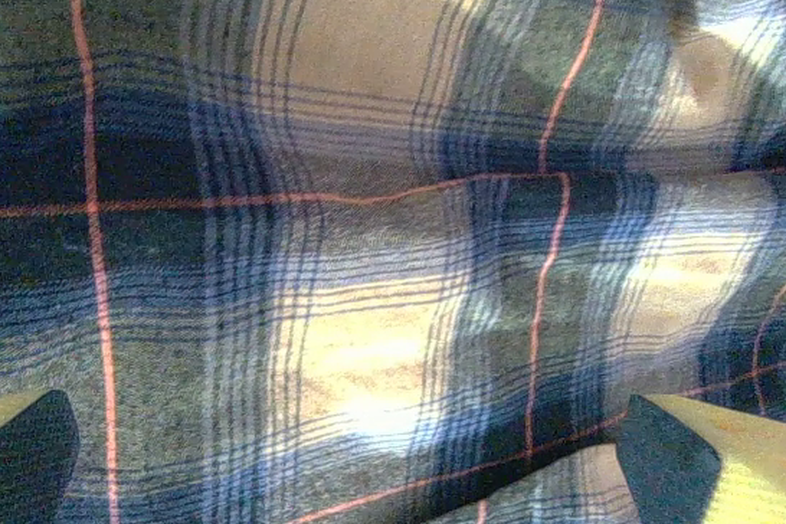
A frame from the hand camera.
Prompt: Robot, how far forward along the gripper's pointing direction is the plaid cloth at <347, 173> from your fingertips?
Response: 66 mm from the fingertips.

